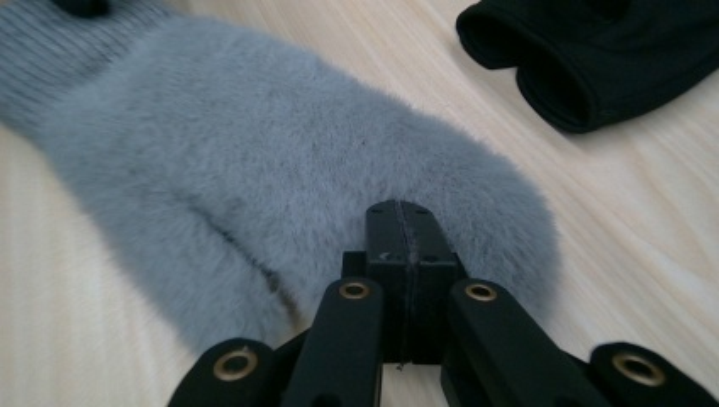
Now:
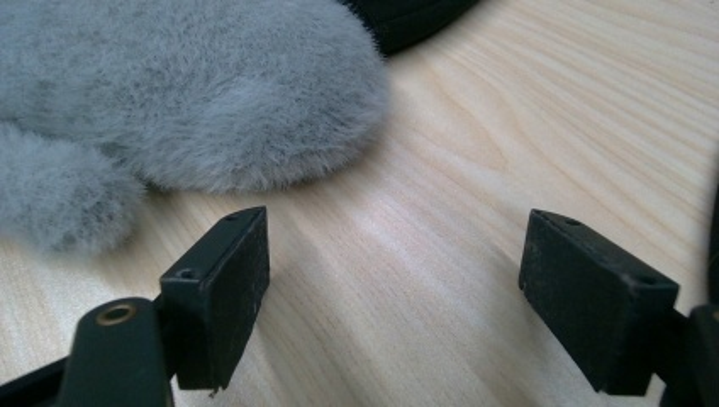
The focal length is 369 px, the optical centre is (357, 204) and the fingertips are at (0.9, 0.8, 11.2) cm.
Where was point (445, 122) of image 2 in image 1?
[646, 212]
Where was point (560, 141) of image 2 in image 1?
out of view
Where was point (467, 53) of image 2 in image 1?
[675, 138]
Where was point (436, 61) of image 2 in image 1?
[642, 142]
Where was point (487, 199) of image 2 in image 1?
[687, 305]
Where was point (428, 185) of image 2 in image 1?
[630, 277]
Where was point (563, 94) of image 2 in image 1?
out of view
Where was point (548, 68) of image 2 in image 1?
out of view
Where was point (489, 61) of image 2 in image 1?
[699, 152]
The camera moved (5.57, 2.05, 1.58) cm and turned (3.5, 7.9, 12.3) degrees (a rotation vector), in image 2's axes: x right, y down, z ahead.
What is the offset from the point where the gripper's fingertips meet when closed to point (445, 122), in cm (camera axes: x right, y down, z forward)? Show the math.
Same point in image 1: (646, 212)
Lens distortion: small
Without the rotation = (646, 212) rotated by (-3.5, -7.9, -12.3) degrees = (569, 182)
Disparity in x = 569 - 445 = 124 px
Pixels from centre = 569 - 357 = 212 px
Depth = (focal length * move right - pixels from centre * move ahead) / disparity = (369 * 5.57 - 212 * 1.58) / 124 = (2055.33 - 334.96) / 124 = 1720.37 / 124 = 13.9 cm
Right of the camera = (x - centre x) * depth / focal length = (445 - 357) * 13.9 / 369 = 3.3 cm
Down from the camera = (y - centre y) * depth / focal length = (122 - 204) * 13.9 / 369 = -3.1 cm
Offset = (right, down, depth) - fingertips = (3.3, -3.1, 13.9) - (0.9, 0.8, 11.2) = (2.4, -3.9, 2.7) cm
Would the fingertips close on that exact spot? no
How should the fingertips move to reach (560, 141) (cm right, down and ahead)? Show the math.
Same point in image 1: out of view, so can't triangulate
Depth ≈ 13.0 cm
Right of the camera = (x - centre x) * depth / focal length = (560 - 357) * 13.0 / 369 = 7.2 cm
Down from the camera = (y - centre y) * depth / focal length = (141 - 204) * 13.0 / 369 = -2.2 cm
Offset = (right, down, depth) - fingertips = (7.2, -2.2, 13.0) - (0.9, 0.8, 11.2) = (6.3, -3.0, 1.8) cm
Would the fingertips close on that exact spot? no
